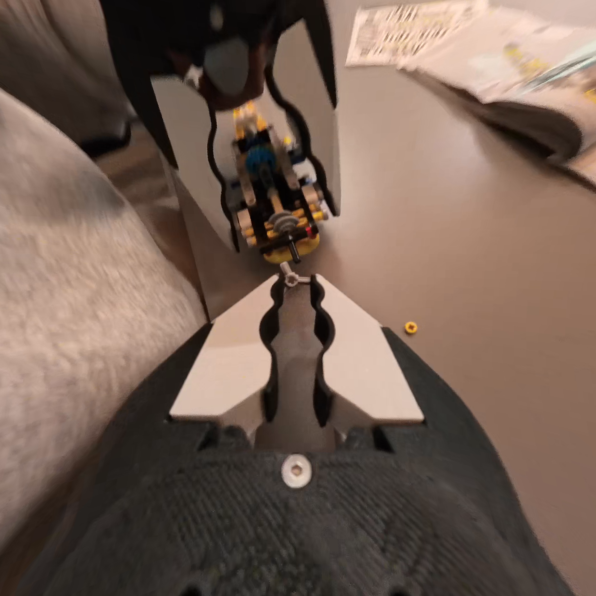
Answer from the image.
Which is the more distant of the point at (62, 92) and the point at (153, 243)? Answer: The point at (62, 92).
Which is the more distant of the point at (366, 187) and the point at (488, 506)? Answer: The point at (366, 187).
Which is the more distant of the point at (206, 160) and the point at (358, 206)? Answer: The point at (358, 206).
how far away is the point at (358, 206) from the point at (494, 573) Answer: About 22.1 centimeters.
